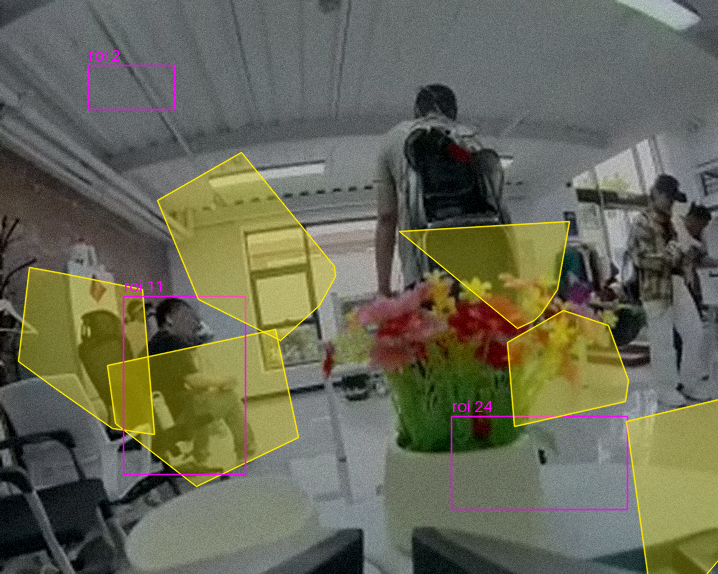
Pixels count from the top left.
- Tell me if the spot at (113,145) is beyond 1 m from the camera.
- Yes
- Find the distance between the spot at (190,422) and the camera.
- Close to 1.79 m.
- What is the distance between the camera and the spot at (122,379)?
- 1.64 m.
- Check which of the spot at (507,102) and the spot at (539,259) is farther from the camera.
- The spot at (539,259) is the more distant one.
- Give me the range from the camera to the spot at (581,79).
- 2.85 m or so.
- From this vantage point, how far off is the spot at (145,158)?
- I'd estimate 3.15 m.
